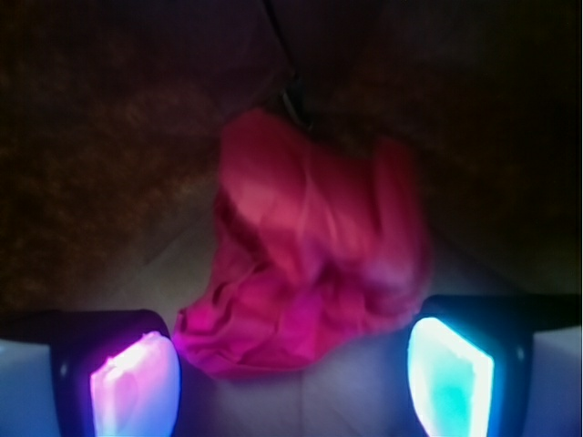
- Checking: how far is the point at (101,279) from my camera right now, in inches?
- roughly 3.8 inches
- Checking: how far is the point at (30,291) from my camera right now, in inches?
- roughly 3.5 inches
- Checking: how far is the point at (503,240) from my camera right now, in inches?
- roughly 3.2 inches
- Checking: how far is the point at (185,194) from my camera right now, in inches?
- roughly 3.9 inches
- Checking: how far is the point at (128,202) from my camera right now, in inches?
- roughly 3.7 inches
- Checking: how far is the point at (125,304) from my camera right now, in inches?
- roughly 3.7 inches
